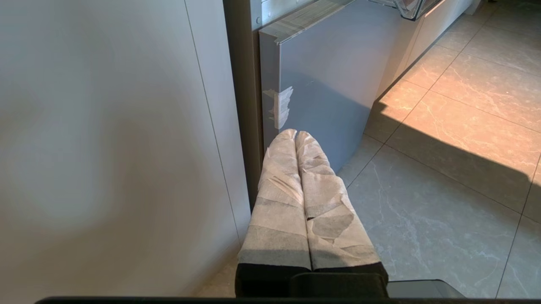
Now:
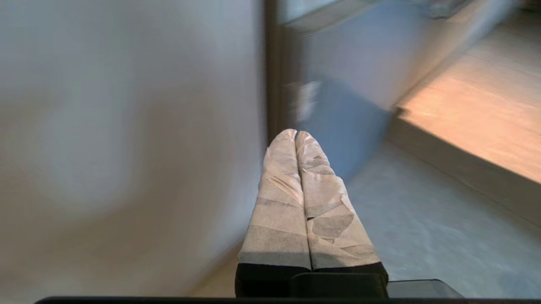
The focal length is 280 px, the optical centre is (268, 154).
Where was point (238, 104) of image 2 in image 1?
[214, 113]
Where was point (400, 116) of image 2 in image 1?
[380, 111]
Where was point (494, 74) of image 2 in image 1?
[466, 65]
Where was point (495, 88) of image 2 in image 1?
[468, 79]
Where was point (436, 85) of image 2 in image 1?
[413, 79]
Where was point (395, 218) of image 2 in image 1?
[381, 213]
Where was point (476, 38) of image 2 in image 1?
[444, 29]
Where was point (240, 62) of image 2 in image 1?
[212, 70]
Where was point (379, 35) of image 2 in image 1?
[353, 34]
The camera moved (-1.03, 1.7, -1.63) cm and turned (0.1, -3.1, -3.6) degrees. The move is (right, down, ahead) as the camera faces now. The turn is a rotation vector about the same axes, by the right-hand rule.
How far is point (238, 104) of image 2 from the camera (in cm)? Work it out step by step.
Same point in image 1: (214, 113)
Lens distortion: small
With the camera's turn undone = (214, 113) rotated by (-0.1, 3.1, 3.6) degrees = (232, 111)
Parallax in y = 111 - 104 = 7 px, too small to triangulate
Depth by eye ≈ 54.7 cm
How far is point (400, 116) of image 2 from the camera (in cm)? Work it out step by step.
Same point in image 1: (380, 111)
Lens distortion: small
With the camera's turn undone = (380, 111) rotated by (-0.1, 3.1, 3.6) degrees = (400, 118)
Parallax in y = 118 - 116 = 2 px, too small to triangulate
Depth by eye ≈ 147.5 cm
